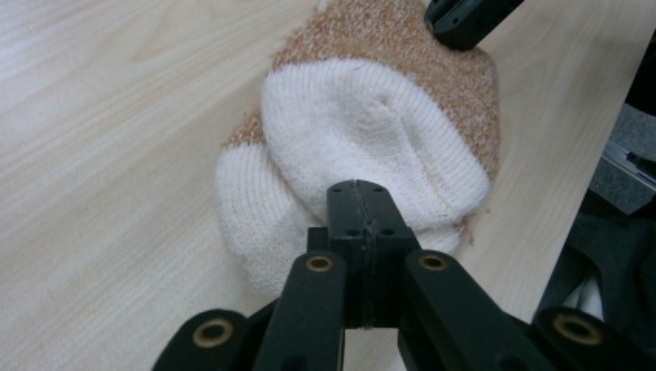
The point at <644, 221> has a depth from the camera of 0.305 meters.
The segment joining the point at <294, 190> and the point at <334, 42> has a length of 0.079 meters.
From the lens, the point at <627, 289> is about 0.262 meters away.
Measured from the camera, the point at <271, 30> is 0.214 meters away.
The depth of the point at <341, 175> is 0.127 meters.
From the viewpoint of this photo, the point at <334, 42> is 0.159 meters away.
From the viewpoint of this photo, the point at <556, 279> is 0.268 meters away.
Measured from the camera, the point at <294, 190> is 0.126 meters away.
